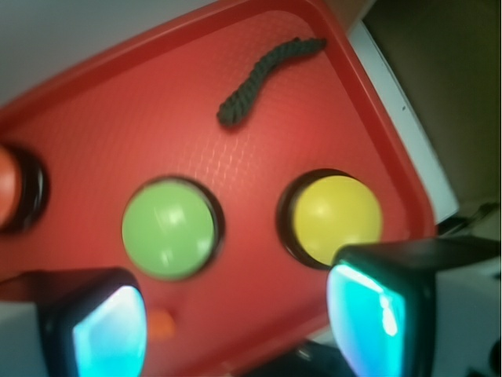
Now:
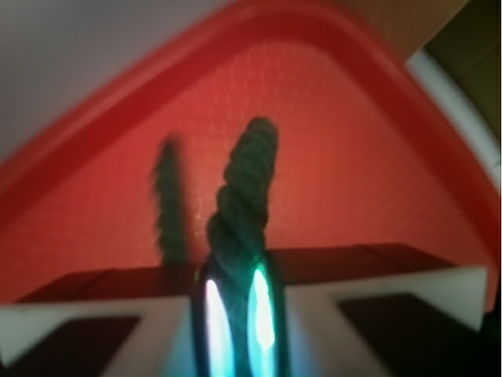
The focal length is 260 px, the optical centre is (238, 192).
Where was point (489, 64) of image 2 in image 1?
[401, 42]
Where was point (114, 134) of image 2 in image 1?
[185, 40]
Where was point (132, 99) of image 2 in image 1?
[198, 23]
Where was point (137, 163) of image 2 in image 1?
[193, 58]
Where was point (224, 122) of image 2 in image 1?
[242, 47]
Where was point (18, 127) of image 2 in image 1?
[134, 27]
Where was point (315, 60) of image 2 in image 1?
[299, 24]
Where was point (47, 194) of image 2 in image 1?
[144, 63]
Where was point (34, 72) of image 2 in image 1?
[146, 0]
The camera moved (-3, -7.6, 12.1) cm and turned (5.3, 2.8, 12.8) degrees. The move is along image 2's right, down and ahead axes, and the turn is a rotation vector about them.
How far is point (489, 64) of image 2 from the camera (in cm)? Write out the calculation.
Match in image 1: (401, 42)
Lens distortion: too large to triangulate
Estimated depth ~ 12.1 cm
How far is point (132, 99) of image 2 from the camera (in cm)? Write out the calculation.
Match in image 1: (198, 23)
Lens distortion: too large to triangulate
Estimated depth ~ 11.5 cm
